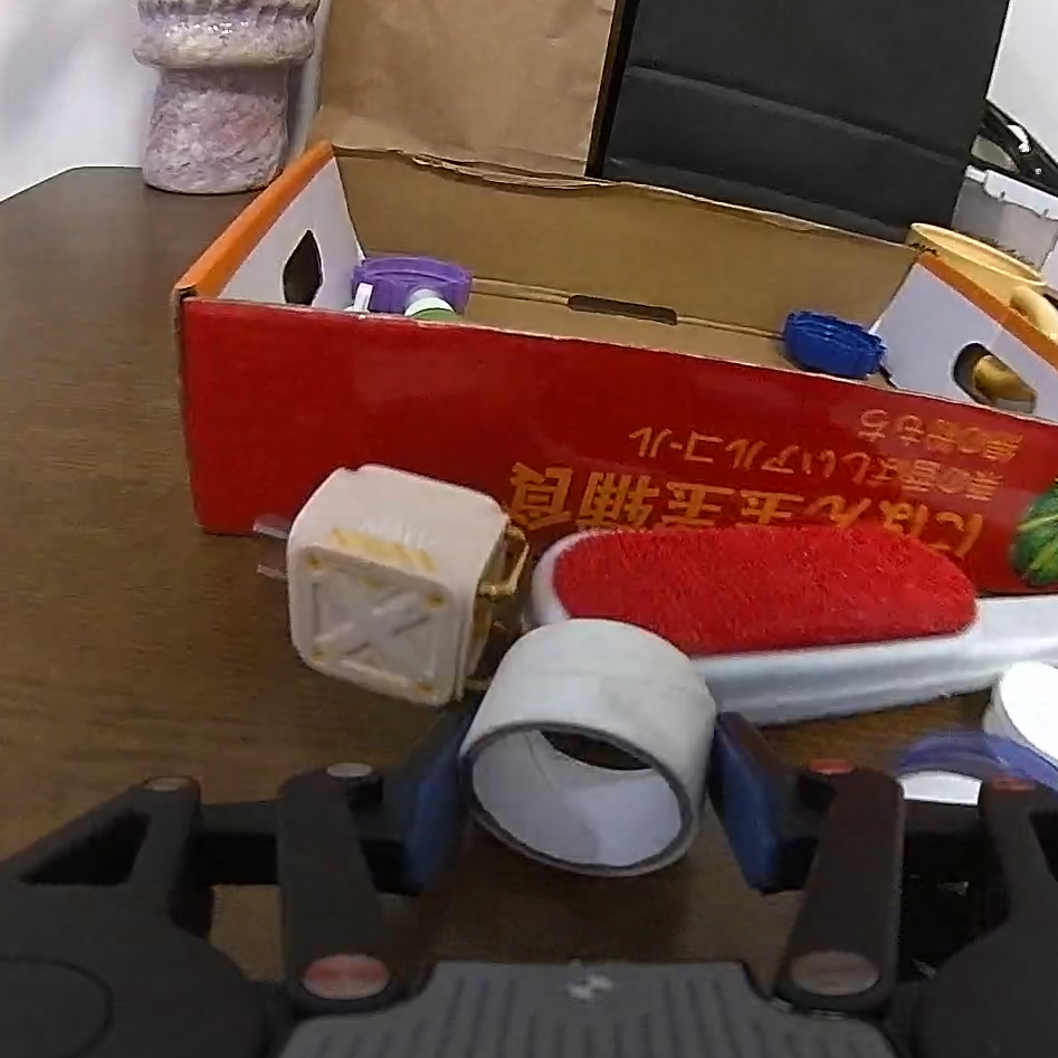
Set the gripper width for the tape roll located at [551, 758]: how wide is it?
Approx. 38 mm.
how far away is the black bag located at [818, 1] from the camera in this shot
Approx. 450 mm.
Which is closer to where the photo was taken from, the red cardboard box located at [612, 379] or the tape roll located at [551, 758]?
The tape roll.
